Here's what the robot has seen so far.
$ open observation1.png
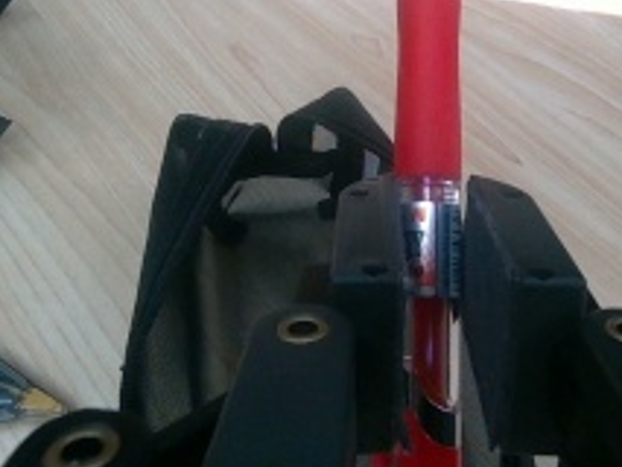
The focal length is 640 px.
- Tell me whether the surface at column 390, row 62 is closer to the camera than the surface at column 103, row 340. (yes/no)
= no
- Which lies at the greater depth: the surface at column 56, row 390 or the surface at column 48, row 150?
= surface at column 48, row 150
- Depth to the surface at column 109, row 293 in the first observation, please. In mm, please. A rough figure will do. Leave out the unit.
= 239
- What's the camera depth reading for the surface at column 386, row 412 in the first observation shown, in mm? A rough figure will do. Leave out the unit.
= 83
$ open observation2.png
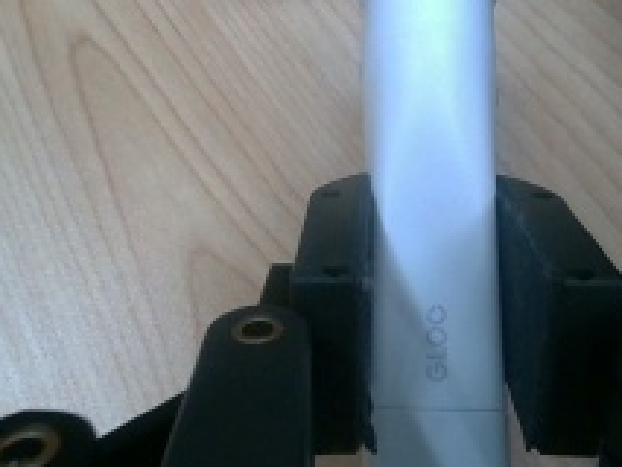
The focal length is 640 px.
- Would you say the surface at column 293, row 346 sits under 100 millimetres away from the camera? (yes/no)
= yes
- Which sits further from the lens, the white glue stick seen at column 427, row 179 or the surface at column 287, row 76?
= surface at column 287, row 76
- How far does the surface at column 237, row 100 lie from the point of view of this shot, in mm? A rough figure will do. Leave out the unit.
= 137
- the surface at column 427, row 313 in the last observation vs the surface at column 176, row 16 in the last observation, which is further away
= surface at column 176, row 16 in the last observation
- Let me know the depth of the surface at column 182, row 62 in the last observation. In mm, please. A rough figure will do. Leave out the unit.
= 141
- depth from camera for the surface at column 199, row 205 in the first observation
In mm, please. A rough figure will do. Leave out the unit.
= 170
